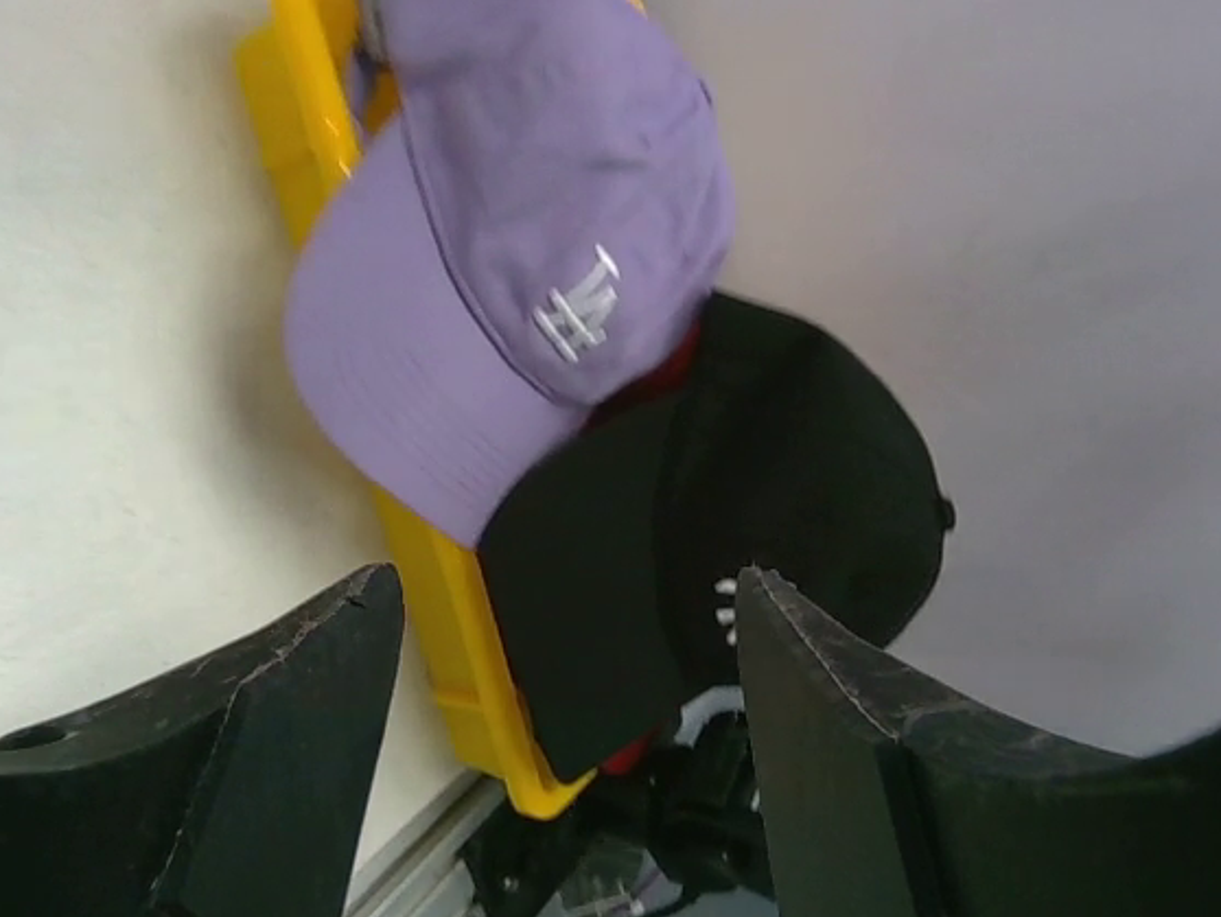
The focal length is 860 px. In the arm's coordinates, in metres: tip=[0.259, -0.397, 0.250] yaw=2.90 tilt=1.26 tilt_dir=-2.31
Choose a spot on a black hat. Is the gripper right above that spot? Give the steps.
Black hat: pixel (764, 506)
Where the gripper would land: (6, 583)
Offset right in the image ~ 0.219 m
Offset up in the image ~ 0.032 m
Image right, in the arm's axes = (cos(yaw), sin(yaw)) = (cos(2.90), sin(2.90)) = (-0.971, 0.239)
Image up, in the arm's axes = (-sin(yaw), cos(yaw)) = (-0.239, -0.971)
Move = offset right * image right + offset up * image up = 0.219 * (-0.971, 0.239) + 0.032 * (-0.239, -0.971) = (-0.220, 0.021) m
Target = tip + move = (0.259, -0.397) + (-0.220, 0.021) = (0.039, -0.376) m
Distance to move = sqrt((-0.220)**2 + 0.021**2) = 0.221 m
Lined up (within 0.02 m)? 0.221 >= 0.02, so no
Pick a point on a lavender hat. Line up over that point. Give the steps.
Lavender hat: pixel (504, 219)
Where the gripper would land: (6, 583)
Offset right in the image ~ 0.109 m
Offset up in the image ~ 0.133 m
Image right, in the arm's axes = (cos(yaw), sin(yaw)) = (cos(2.90), sin(2.90)) = (-0.971, 0.239)
Image up, in the arm's axes = (-sin(yaw), cos(yaw)) = (-0.239, -0.971)
Move = offset right * image right + offset up * image up = 0.109 * (-0.971, 0.239) + 0.133 * (-0.239, -0.971) = (-0.138, -0.103) m
Target = tip + move = (0.259, -0.397) + (-0.138, -0.103) = (0.121, -0.500) m
Distance to move = sqrt((-0.138)**2 + (-0.103)**2) = 0.172 m
Lined up to begin with (within 0.02 m)? 0.172 >= 0.02, so no
